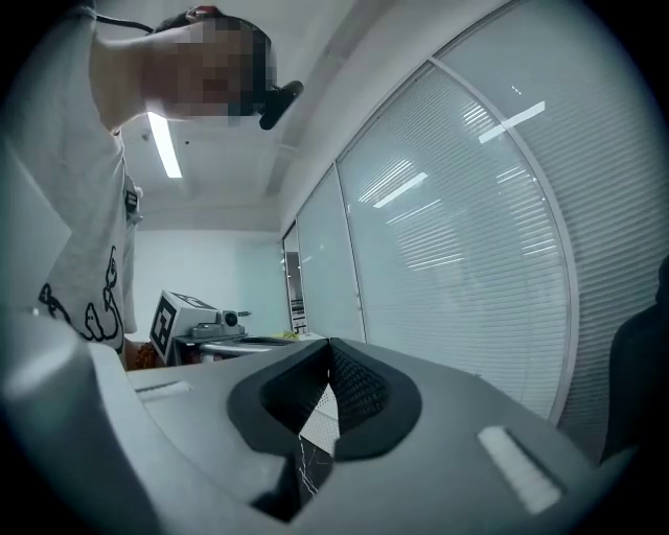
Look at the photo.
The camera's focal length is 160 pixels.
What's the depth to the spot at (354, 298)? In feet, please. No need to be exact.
Approximately 4 feet.

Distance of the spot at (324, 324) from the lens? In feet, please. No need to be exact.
It's 5 feet away.

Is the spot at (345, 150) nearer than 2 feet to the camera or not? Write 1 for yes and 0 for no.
0

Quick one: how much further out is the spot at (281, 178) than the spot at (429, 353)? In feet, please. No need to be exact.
7 feet, approximately.

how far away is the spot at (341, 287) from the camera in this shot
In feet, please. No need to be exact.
I'd say 4 feet.

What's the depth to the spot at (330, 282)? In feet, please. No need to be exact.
It's 5 feet away.

